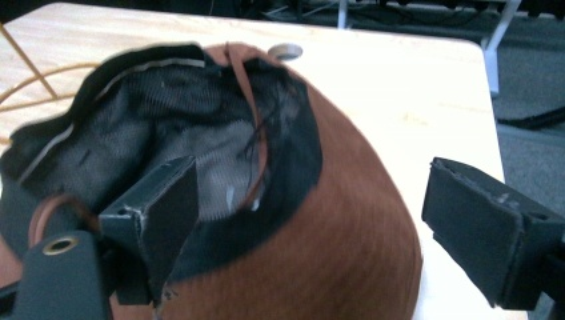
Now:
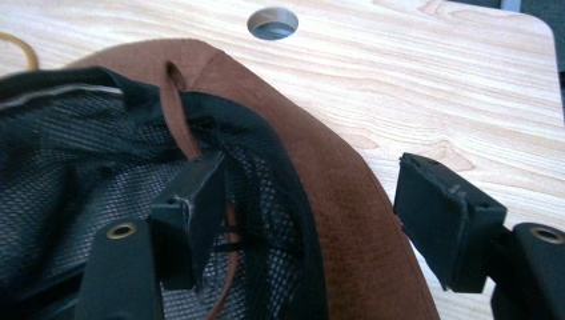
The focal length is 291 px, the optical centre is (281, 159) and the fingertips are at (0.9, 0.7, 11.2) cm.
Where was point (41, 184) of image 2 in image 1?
[135, 132]
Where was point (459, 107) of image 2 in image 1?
[418, 92]
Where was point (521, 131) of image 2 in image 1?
[461, 105]
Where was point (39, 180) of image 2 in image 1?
[134, 129]
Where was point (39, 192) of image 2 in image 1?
[133, 138]
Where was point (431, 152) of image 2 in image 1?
[399, 117]
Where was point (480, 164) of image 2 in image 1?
[431, 123]
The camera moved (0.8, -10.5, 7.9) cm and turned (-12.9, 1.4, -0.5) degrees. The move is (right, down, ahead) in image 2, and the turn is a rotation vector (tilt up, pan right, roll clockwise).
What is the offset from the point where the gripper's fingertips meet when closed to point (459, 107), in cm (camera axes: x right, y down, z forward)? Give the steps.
In image 1: (418, 92)
Lens distortion: small
With the camera's turn undone = (418, 92) rotated by (12.9, -1.4, 0.5) degrees = (421, 21)
Disparity in y = 21 - 107 = -86 px
Pixels from centre = 21 - 159 = -138 px
Depth = (focal length · move down - pixels from centre · move ahead) / disparity = (291 · (-10.5) - (-138) · 7.9) / (-86) = (-3055.5 - (-1090.2)) / (-86) = -1965.3 / (-86) = 22.9 cm
Right of the camera = (x - centre x) · depth / focal length = (459 - 281) · 22.9 / 291 = 14.0 cm
Down from the camera = (y - centre y) · depth / focal length = (107 - 159) · 22.9 / 291 = -4.1 cm
From the fingertips = (right, down, depth) - fingertips = (14.0, -4.1, 22.9) - (0.9, 0.7, 11.2) = (13.1, -4.8, 11.7) cm
Would the fingertips close on that exact spot? no
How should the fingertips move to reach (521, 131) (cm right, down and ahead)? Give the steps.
In image 1: (461, 105)
Lens distortion: small
With the camera's turn undone = (461, 105) rotated by (12.9, -1.4, 0.5) degrees = (464, 36)
Disparity in y = 36 - 131 = -95 px
Pixels from centre = 36 - 159 = -123 px
Depth = (focal length · move down - pixels from centre · move ahead) / disparity = (291 · (-10.5) - (-123) · 7.9) / (-95) = (-3055.5 - (-971.7)) / (-95) = -2083.8 / (-95) = 21.9 cm
Right of the camera ≈ 18.3 cm
Down from the camera ≈ -2.2 cm
From the fingertips = (right, down, depth) - fingertips = (18.3, -2.2, 21.9) - (0.9, 0.7, 11.2) = (17.4, -2.9, 10.7) cm
Would the fingertips close on that exact spot? no
